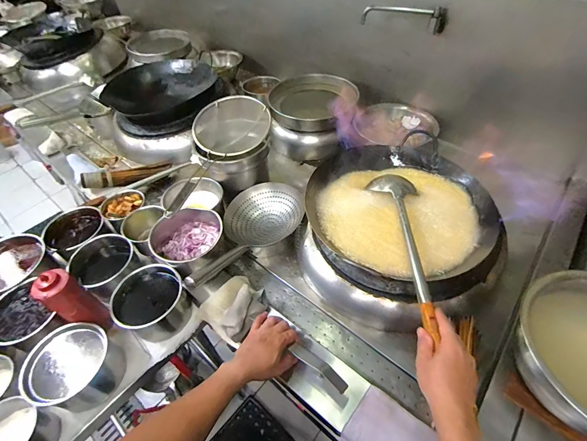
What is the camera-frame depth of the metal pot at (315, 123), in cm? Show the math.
Opposite edges: (267, 99), (358, 99)
Real span across the line of sight ≈ 35.2 cm
Apparent span = 358 − 267 = 91 px
Focal length ≈ 310 px
Depth = focal length × real span ÷ apparent span = 310 × 35.2 ÷ 91 = 119.9 cm
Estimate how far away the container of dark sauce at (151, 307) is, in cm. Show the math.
Opposite edges: (110, 304), (192, 304)
Real span across the line of sight ≈ 19.3 cm
Apparent span = 192 − 110 = 82 px
Depth = focal length × real span ÷ apparent span = 310 × 19.3 ÷ 82 = 73.0 cm
